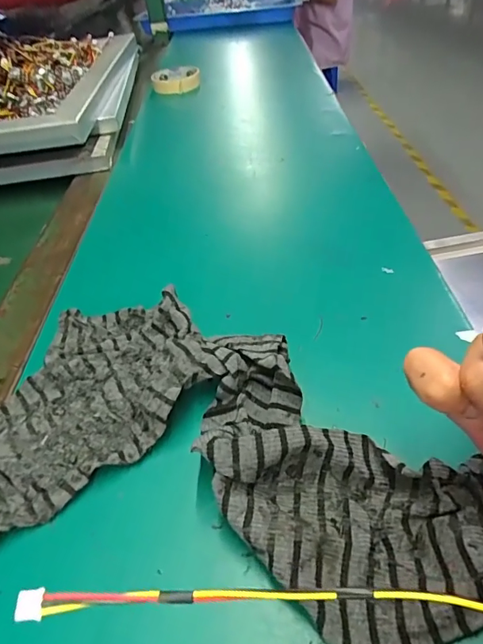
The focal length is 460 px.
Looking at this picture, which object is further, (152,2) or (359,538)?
(152,2)

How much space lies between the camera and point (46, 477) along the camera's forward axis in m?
0.241

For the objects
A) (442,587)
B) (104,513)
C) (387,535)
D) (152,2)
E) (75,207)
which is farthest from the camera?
(152,2)

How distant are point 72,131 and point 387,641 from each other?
21.08 inches

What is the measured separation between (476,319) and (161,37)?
3.311 feet

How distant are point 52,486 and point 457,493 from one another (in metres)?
0.198

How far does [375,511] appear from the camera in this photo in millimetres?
211

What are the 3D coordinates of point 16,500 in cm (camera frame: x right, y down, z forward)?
(-11.7, 9.3, 23.8)

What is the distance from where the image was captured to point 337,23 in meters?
2.097

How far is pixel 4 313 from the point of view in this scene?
0.369 metres

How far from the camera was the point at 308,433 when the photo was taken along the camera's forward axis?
0.214 metres

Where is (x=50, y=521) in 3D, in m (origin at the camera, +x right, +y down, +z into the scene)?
(-0.096, 0.100, 0.229)

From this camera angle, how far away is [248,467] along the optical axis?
206 millimetres

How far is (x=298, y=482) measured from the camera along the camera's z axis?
0.719ft

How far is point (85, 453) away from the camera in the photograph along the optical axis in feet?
0.822

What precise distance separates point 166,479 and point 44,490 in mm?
63

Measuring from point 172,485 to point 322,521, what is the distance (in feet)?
0.262

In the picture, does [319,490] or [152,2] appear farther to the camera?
[152,2]

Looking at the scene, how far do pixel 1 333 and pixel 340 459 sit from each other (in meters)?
0.270

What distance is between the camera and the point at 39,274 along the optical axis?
402 mm

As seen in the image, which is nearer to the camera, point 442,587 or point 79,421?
point 442,587

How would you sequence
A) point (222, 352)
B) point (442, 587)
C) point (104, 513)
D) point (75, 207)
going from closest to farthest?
point (442, 587), point (104, 513), point (222, 352), point (75, 207)

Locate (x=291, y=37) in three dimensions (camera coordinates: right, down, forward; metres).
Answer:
(0.119, -0.683, 1.095)
